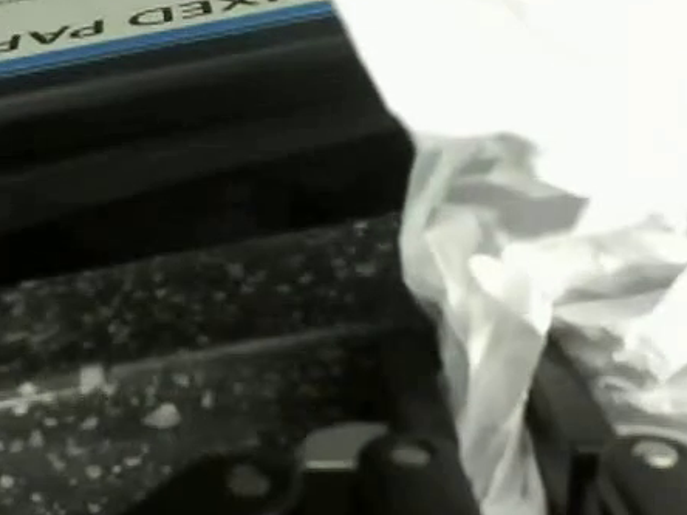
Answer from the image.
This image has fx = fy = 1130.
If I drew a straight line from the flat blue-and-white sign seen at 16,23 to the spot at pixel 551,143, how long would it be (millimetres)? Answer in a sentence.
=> The actual distance between the flat blue-and-white sign seen at 16,23 and the spot at pixel 551,143 is close to 298 millimeters.
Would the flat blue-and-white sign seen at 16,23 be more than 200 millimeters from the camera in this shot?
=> yes
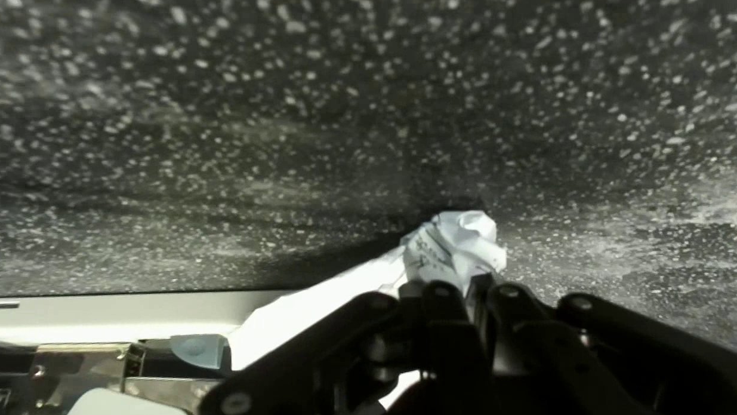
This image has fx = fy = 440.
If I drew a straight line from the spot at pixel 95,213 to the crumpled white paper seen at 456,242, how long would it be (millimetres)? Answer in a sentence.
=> The actual distance between the spot at pixel 95,213 and the crumpled white paper seen at 456,242 is close to 136 millimeters.
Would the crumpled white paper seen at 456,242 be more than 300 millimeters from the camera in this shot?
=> no
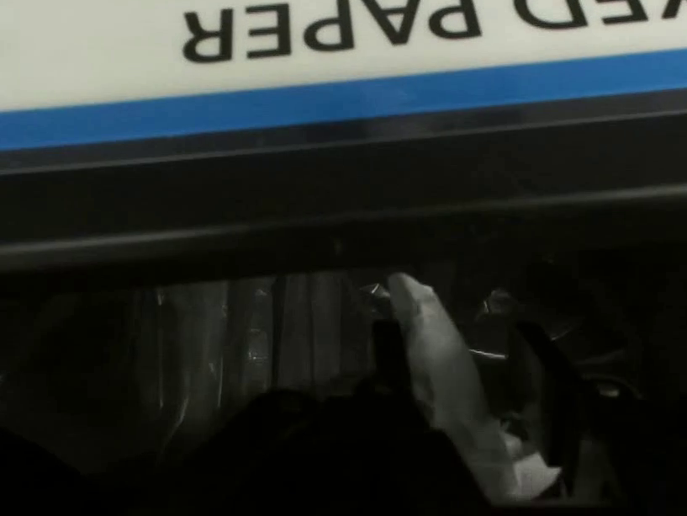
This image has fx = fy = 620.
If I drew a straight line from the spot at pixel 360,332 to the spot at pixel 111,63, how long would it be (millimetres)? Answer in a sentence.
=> The actual distance between the spot at pixel 360,332 and the spot at pixel 111,63 is close to 392 millimeters.
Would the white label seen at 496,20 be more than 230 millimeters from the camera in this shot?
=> no
